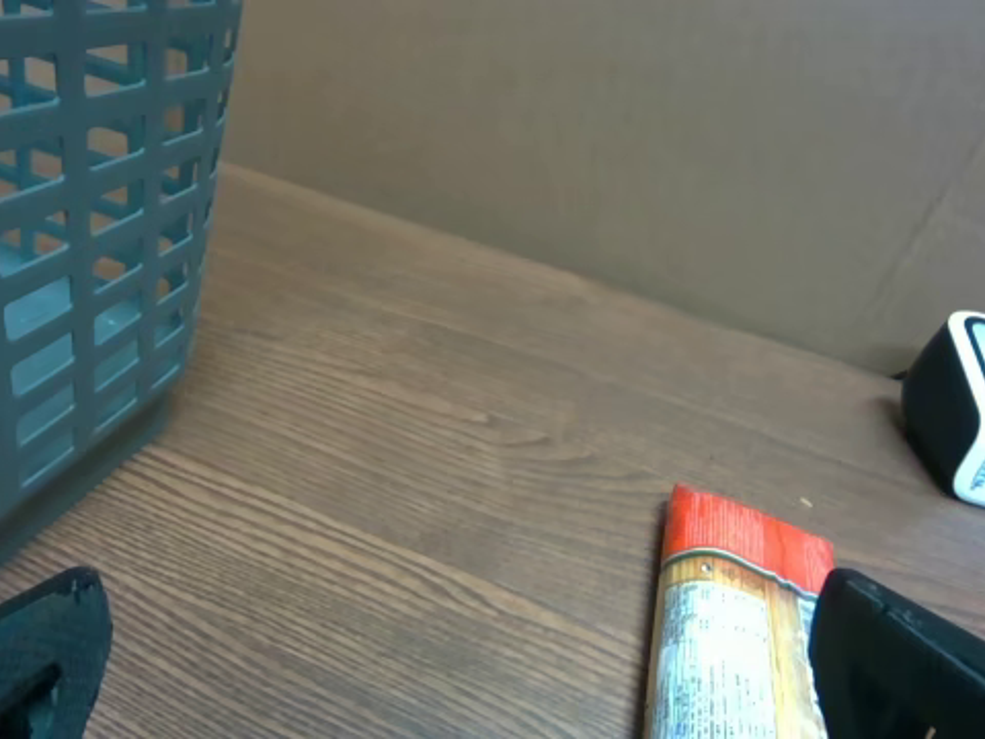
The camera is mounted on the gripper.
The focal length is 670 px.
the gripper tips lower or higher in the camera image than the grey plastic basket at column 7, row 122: lower
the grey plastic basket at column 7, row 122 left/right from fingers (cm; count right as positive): -11.3
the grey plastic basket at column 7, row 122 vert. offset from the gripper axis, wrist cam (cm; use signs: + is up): 5.5
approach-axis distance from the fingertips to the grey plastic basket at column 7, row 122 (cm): 11.0
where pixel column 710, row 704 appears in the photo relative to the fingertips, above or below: below
